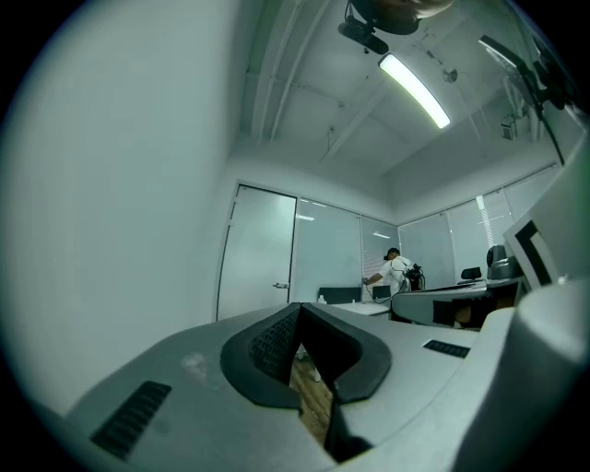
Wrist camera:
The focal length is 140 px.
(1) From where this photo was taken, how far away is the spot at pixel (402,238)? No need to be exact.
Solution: 9 feet.
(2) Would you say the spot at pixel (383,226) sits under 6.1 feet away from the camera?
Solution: No.
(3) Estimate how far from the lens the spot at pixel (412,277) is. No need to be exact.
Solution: 4 feet.
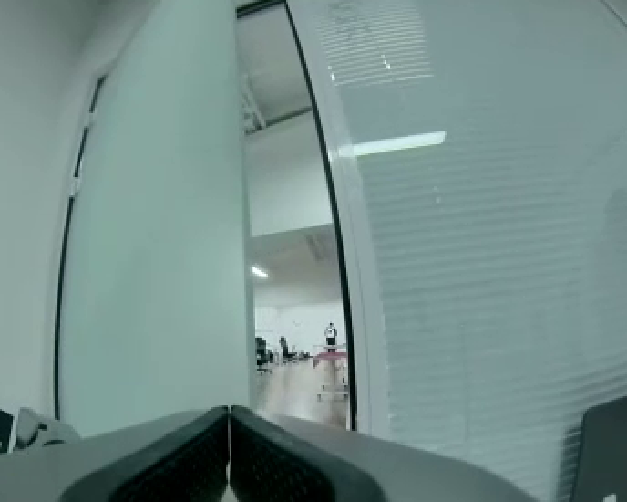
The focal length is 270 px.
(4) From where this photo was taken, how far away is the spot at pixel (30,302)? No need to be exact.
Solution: 2 feet.
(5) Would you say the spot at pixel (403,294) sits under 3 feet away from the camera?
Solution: Yes.
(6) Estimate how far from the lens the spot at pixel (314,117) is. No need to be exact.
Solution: 2 feet.
